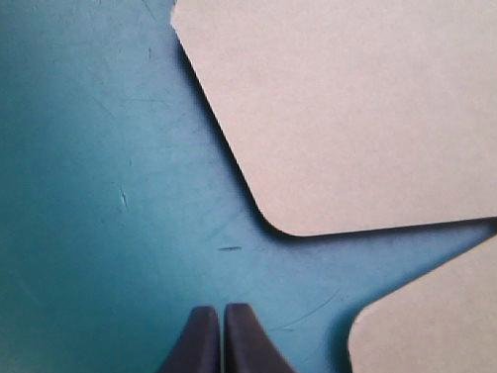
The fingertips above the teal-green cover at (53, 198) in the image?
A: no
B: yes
A
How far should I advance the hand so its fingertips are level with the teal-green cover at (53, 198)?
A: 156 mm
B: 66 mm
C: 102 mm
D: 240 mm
C
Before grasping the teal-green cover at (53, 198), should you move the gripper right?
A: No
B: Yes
A
